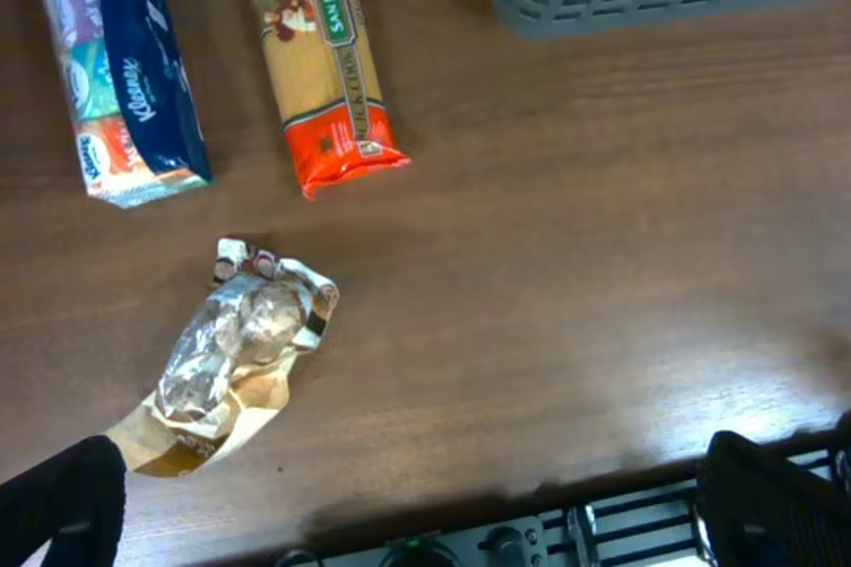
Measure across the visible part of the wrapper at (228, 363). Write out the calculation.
Physical size ≈ 18.1 cm
Edge pixels: (162, 477), (289, 259)
Size in the image = sqrt((289 - 162)^2 + (477 - 259)^2) = 252 px
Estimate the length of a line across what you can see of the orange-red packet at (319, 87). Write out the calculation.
Physical size ≈ 7.9 cm
Edge pixels: (278, 101), (374, 70)
Size in the image = sqrt((374 - 278)^2 + (101 - 70)^2) = 101 px
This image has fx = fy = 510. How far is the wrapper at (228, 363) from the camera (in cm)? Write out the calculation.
Distance from the camera = focal length * physical size / size in the image = 510 * 18.1 / 252 = 36.6 cm
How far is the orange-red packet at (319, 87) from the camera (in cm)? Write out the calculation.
Distance from the camera = focal length * physical size / size in the image = 510 * 7.9 / 101 = 39.9 cm
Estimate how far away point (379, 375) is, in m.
0.417
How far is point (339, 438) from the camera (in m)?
0.412
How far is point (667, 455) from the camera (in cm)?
43.0
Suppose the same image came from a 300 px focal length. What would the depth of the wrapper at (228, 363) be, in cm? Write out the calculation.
Distance from the camera = focal length * physical size / size in the image = 300 * 18.1 / 252 = 21.5 cm
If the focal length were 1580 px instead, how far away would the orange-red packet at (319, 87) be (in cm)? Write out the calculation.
Distance from the camera = focal length * physical size / size in the image = 1580 * 7.9 / 101 = 123.6 cm
